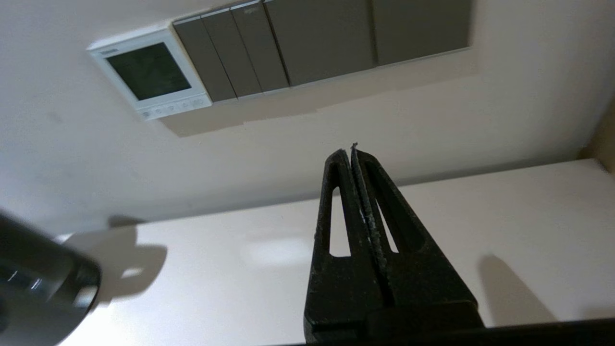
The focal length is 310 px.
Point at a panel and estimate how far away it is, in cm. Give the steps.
Position in the image: (148, 72)
Edges: (128, 35), (170, 115)
Apparent span = √((170 − 128)² + (115 − 35)²) = 90 px
True span ≈ 8.7 cm
Distance = focal length × true span / apparent span = 310 × 8.7 / 90 = 30.0 cm
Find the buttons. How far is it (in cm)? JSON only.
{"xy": [173, 108], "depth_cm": 34.0}
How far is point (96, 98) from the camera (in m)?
0.353
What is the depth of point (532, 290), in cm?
30.0
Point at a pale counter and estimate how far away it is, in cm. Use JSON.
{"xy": [480, 230], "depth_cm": 35.5}
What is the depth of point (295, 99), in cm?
34.6
